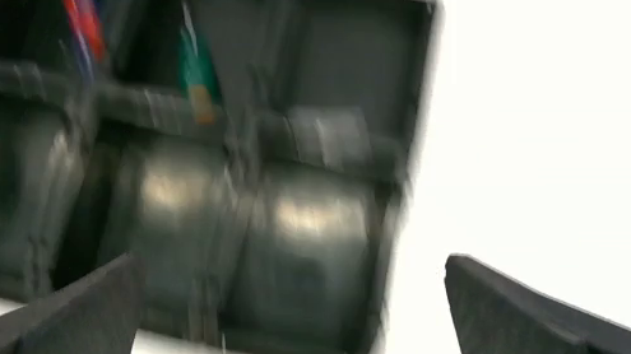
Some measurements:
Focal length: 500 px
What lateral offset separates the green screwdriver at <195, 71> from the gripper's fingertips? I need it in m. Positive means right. -0.087
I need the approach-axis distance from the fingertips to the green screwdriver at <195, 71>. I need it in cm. 28.9
